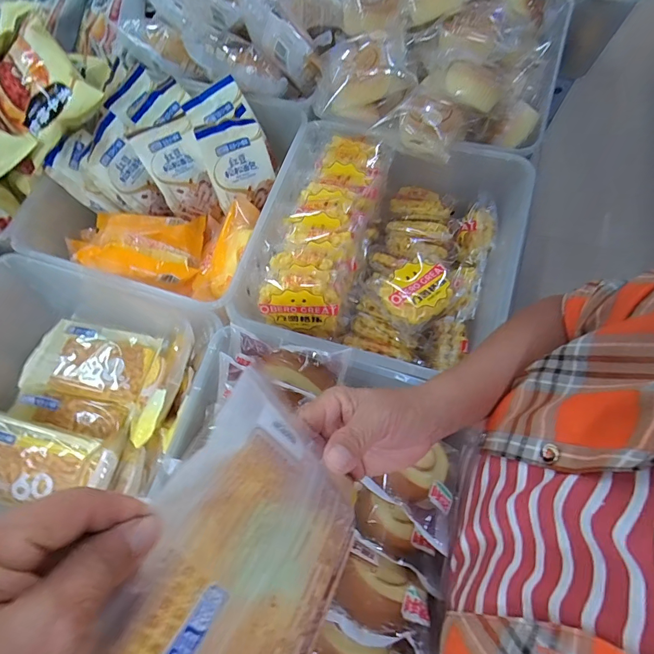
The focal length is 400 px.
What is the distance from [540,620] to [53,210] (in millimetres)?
603

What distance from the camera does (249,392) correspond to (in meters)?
0.22

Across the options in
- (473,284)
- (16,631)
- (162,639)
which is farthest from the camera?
(473,284)

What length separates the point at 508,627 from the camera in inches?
8.48

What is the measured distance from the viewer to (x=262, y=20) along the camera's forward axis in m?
0.43

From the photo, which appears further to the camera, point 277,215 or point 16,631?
point 277,215

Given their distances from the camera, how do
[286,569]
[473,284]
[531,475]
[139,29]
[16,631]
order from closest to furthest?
1. [16,631]
2. [286,569]
3. [531,475]
4. [473,284]
5. [139,29]

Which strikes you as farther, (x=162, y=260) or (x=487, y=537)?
(x=162, y=260)

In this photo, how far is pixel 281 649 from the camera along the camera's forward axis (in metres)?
0.19

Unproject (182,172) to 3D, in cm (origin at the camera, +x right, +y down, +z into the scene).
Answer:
(-18.3, -19.6, 50.6)

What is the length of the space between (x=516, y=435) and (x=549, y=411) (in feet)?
0.09

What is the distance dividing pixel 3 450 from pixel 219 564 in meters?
0.41

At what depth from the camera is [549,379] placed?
271 mm

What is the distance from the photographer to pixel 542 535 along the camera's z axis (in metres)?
0.23

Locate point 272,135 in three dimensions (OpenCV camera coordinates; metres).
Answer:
(-0.071, -0.249, 0.521)

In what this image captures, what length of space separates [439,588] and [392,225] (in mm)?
385

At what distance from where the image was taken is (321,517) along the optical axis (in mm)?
221

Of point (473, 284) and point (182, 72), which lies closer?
point (473, 284)

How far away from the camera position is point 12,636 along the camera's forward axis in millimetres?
115

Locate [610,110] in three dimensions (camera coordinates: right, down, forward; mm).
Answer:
(483, -370, 683)

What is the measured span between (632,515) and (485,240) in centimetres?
33.9

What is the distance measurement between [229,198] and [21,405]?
0.36 metres

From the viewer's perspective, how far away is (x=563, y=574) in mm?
203
